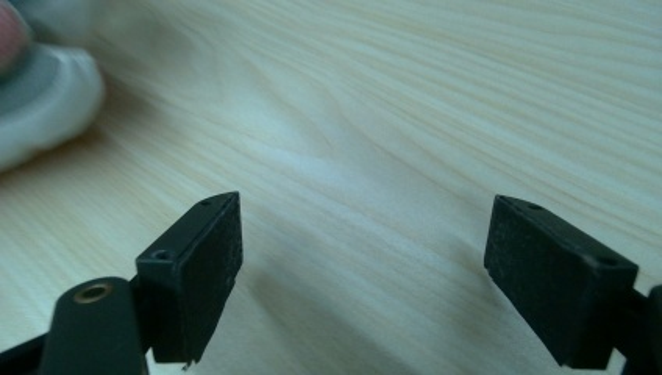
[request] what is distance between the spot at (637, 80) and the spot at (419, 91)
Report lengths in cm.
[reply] Between the spot at (637, 80) and the spot at (419, 91), the distance is 9.3 cm.
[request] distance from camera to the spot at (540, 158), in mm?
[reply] The spot at (540, 158) appears at a camera distance of 128 mm.
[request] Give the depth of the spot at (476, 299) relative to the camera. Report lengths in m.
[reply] The estimated depth of the spot at (476, 299) from the camera is 0.105 m.
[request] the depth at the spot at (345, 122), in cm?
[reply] The depth of the spot at (345, 122) is 13.9 cm.
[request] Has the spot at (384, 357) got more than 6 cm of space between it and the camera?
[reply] Yes.
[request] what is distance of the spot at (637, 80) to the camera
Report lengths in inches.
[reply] Relative to the camera, the spot at (637, 80) sits at a depth of 5.6 in.
